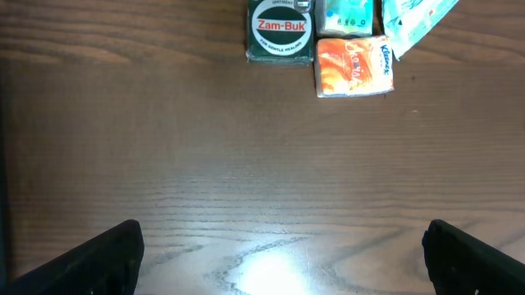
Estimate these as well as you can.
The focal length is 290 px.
Measured at the fingertips, my distance to the Zam-Buk tin seen at x=279, y=29 is 218 mm.
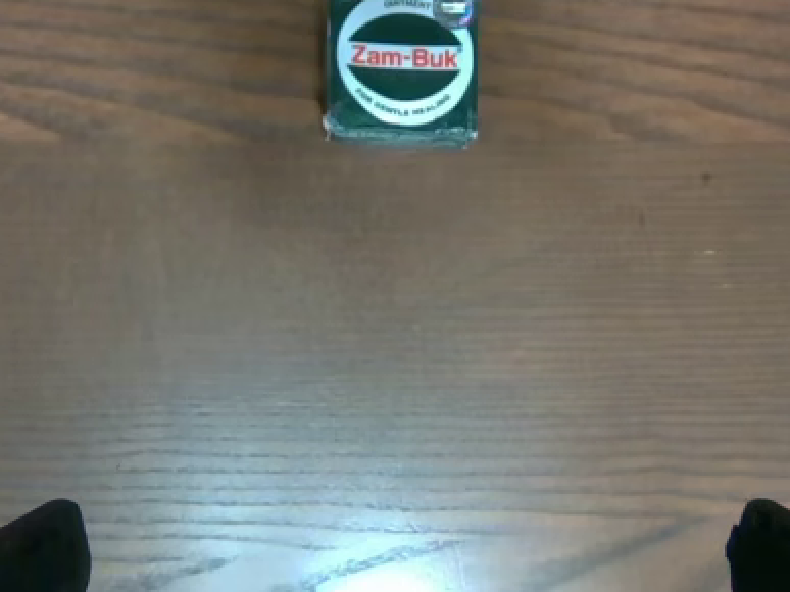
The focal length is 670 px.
Measured at the fingertips, my distance to the green Zam-Buk box seen at x=401, y=60 is 220 mm.
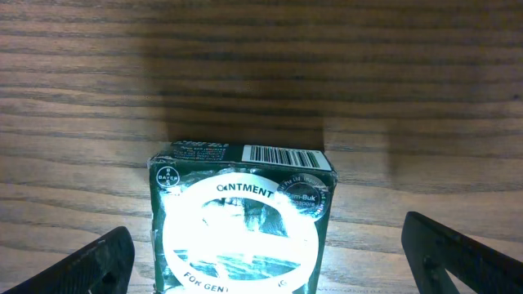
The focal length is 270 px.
Measured at the fingertips, my distance to the dark green ointment box seen at x=241, y=220 is 15 mm.
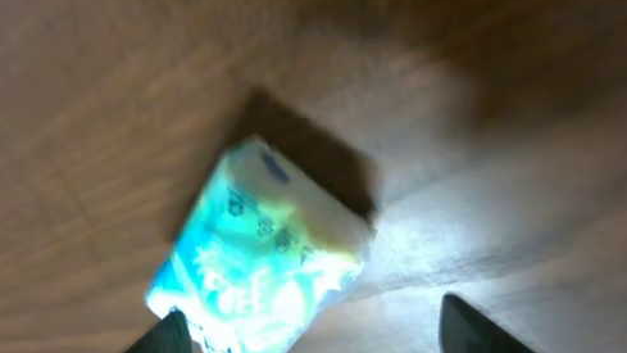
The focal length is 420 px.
Measured at the fingertips, my distance to the packet seen at x=262, y=262 is 30 mm.
